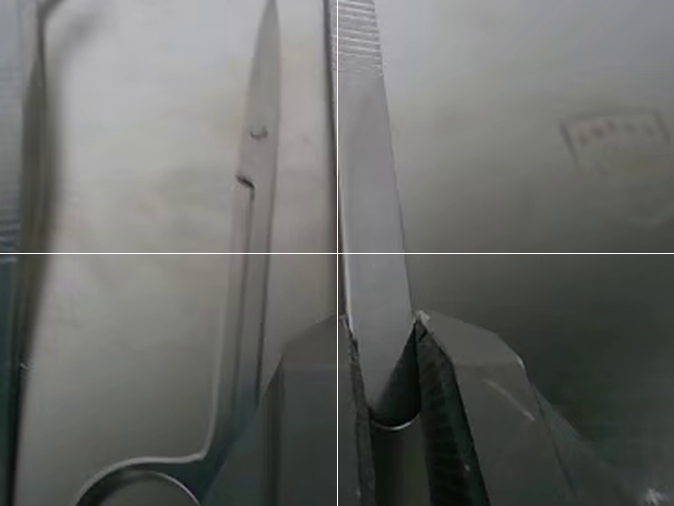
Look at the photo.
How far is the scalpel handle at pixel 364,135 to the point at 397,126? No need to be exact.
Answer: It's about 2 centimetres.
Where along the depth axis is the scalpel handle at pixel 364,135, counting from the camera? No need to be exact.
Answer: It's about 12 centimetres away.
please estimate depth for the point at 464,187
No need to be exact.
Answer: Roughly 13 centimetres from the viewpoint.
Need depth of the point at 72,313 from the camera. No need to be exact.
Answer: The camera is 12 centimetres from the point at 72,313.
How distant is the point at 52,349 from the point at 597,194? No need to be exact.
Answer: ~10 centimetres
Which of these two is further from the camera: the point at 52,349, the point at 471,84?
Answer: The point at 471,84 lies farther out.
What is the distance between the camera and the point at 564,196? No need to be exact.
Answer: About 13 centimetres from the camera.
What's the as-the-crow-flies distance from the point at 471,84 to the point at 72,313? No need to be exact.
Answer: 9 centimetres
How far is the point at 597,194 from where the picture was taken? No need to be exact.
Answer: The camera is 13 centimetres from the point at 597,194.
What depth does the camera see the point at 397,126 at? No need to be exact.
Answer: About 14 centimetres.
